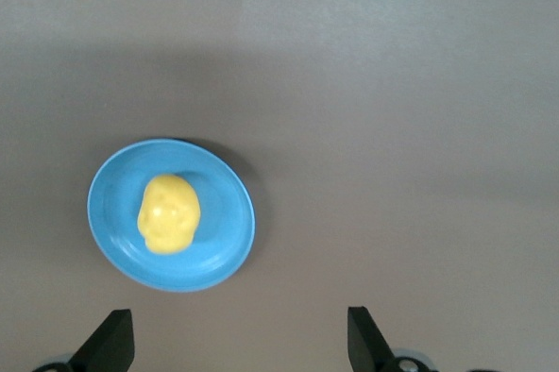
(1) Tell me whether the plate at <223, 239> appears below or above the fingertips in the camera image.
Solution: above
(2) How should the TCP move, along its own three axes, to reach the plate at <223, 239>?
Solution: left: 3.7 cm; down: 4.3 cm; forward: 27.9 cm
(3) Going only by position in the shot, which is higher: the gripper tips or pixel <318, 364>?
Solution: the gripper tips
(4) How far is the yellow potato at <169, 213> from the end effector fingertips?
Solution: ~24.5 cm
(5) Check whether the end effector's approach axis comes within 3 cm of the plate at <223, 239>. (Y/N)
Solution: N
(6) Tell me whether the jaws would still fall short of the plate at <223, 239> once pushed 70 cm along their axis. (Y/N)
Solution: N
